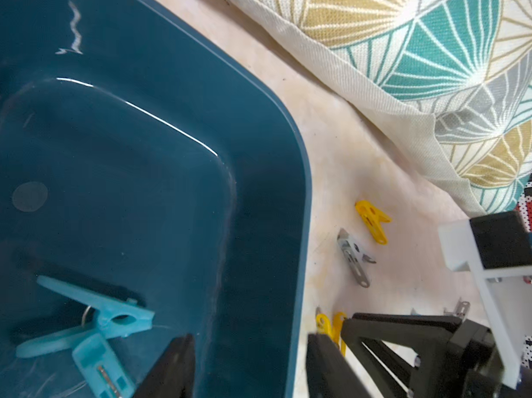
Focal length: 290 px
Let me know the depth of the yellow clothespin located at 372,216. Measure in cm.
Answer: Approx. 30.9 centimetres
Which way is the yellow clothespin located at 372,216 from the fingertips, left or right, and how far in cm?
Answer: 13.1 centimetres to the right
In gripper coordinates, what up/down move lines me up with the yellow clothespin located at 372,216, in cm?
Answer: 7.9 centimetres down
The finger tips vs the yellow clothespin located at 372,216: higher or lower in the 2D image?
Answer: Lower
